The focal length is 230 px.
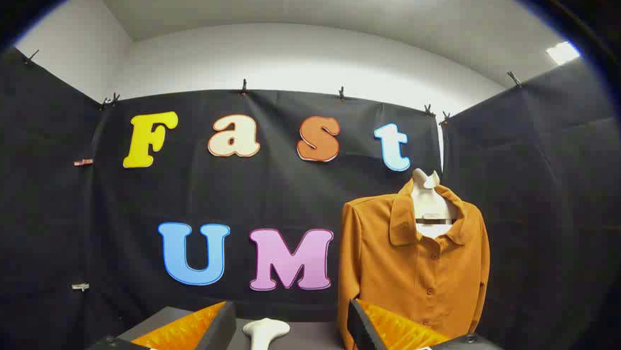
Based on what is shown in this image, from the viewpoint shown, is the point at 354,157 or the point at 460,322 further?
the point at 354,157

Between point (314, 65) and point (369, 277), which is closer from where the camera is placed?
point (369, 277)

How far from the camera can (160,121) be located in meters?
0.931

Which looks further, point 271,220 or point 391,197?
point 271,220

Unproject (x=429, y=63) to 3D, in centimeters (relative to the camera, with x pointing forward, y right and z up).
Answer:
(150.6, 96.5, 106.7)

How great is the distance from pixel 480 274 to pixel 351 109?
1027 mm

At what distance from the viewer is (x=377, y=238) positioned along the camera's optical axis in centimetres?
45.9

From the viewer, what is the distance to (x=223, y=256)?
0.850 meters

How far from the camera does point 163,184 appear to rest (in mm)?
864

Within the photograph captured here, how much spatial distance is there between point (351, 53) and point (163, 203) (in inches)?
58.73

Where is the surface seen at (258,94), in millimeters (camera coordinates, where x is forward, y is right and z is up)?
(1082, -248, 467)

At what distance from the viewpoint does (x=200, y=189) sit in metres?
0.903

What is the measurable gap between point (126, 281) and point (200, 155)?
0.756m

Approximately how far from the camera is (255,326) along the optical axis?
0.421 metres

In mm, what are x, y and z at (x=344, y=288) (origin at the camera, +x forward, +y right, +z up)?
(419, 74, -261)

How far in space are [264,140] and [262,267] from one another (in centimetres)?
63.7

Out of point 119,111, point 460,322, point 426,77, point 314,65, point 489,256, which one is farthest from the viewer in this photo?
point 426,77

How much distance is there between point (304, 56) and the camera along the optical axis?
125.7 cm

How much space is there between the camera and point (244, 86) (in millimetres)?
1086

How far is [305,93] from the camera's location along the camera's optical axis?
114.4 centimetres

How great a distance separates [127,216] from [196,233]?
35.2 cm

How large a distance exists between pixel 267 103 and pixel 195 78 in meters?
0.463

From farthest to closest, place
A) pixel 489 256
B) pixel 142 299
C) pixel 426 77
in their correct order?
1. pixel 426 77
2. pixel 142 299
3. pixel 489 256
